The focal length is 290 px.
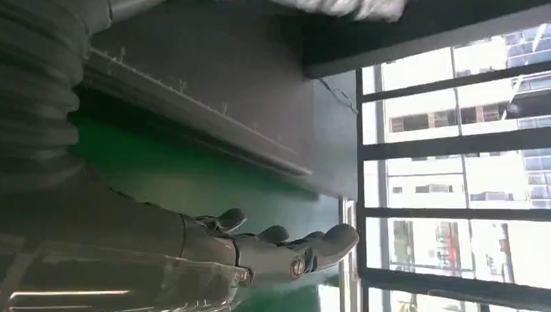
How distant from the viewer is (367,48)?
0.349 meters

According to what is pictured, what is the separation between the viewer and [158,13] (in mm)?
207

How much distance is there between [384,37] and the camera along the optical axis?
0.339 meters

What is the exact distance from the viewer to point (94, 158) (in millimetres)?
235

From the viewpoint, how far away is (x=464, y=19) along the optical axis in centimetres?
29.7

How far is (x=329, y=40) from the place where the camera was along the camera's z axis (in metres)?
0.380

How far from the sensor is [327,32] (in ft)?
1.259

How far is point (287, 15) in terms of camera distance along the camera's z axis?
1.239 ft

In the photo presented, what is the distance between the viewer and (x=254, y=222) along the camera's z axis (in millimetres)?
423
